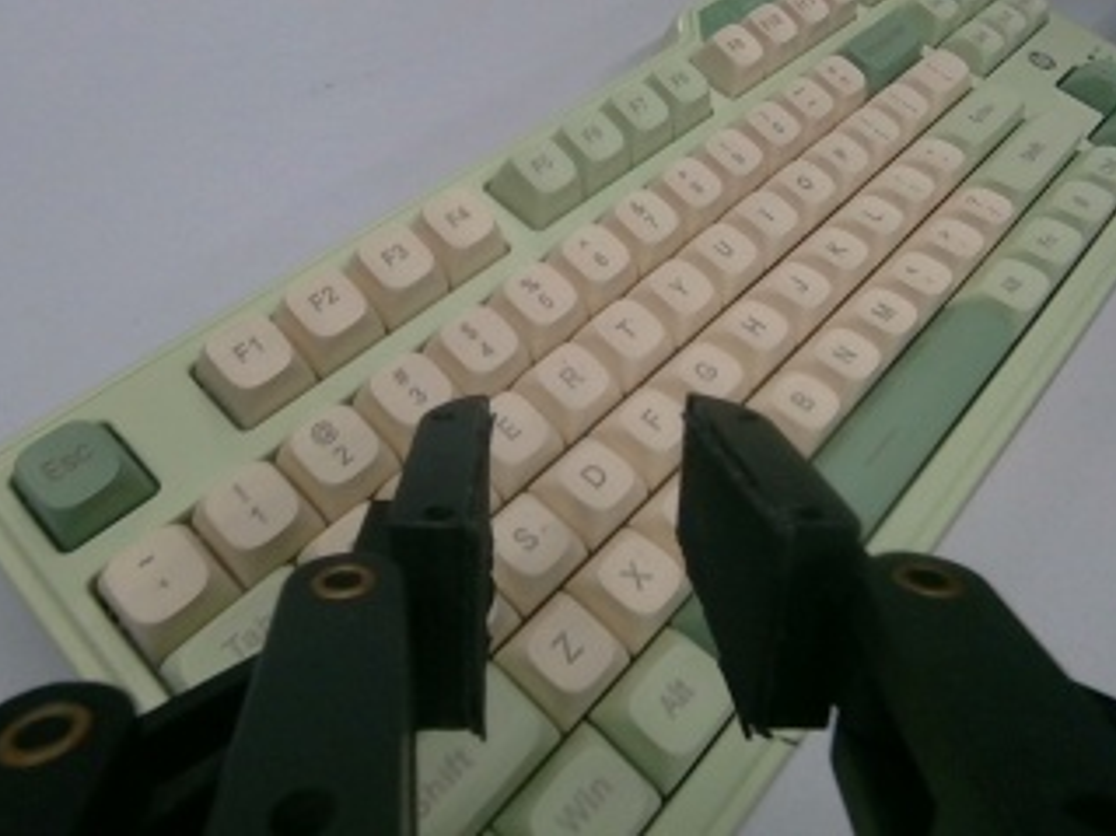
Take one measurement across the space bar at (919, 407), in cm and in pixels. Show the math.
True span ≈ 1.7 cm
Edge pixels: (882, 377), (945, 428)
Apparent span = √((945 − 882)² + (428 − 377)²) = 81 px
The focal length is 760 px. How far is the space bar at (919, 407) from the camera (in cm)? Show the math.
Depth = focal length × true span / apparent span = 760 × 1.7 / 81 = 16.0 cm
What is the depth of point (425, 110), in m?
0.257
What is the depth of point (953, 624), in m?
0.063
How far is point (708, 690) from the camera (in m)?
0.130
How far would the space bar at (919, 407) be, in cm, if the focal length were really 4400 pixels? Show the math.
Depth = focal length × true span / apparent span = 4400 × 1.7 / 81 = 92.3 cm
